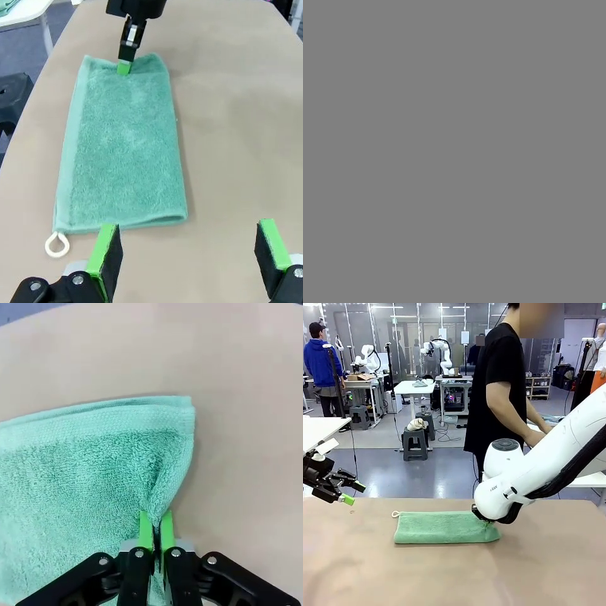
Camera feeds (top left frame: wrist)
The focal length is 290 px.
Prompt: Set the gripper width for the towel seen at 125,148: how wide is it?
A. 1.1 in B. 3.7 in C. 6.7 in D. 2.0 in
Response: C.

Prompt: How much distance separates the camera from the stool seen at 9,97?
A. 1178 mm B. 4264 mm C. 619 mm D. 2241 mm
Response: A.

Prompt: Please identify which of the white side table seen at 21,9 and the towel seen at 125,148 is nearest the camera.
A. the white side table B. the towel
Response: B.

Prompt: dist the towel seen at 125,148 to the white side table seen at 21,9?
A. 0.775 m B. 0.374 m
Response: A.

